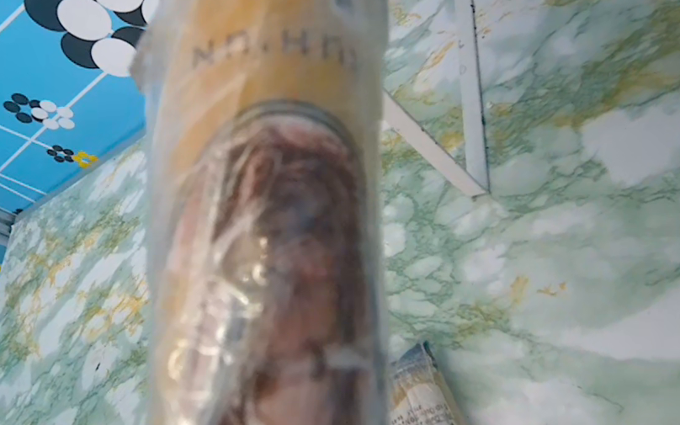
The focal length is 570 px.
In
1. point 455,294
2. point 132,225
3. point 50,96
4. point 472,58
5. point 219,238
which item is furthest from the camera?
point 50,96

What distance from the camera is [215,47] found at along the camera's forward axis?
0.228 ft

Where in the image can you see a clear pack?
(263, 214)

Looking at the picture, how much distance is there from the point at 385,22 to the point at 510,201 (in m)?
0.264

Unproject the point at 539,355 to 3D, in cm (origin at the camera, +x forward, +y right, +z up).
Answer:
(29.7, 9.3, -6.4)

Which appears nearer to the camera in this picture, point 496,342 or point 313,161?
point 313,161

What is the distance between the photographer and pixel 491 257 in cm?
32.9

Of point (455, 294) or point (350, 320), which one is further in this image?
point (455, 294)

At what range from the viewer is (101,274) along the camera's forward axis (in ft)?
1.915

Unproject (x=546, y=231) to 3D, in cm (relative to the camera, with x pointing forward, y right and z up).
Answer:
(31.7, 10.4, -0.8)

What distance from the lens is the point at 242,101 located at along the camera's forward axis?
0.221ft

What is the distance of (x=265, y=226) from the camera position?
0.212 feet

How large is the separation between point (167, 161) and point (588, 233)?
27.3 cm

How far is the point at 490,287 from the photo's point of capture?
32.3 cm

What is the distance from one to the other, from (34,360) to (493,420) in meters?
0.525

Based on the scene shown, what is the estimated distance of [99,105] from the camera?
0.661m

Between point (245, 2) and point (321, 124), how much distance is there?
1.8 centimetres

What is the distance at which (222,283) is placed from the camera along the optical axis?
63 mm
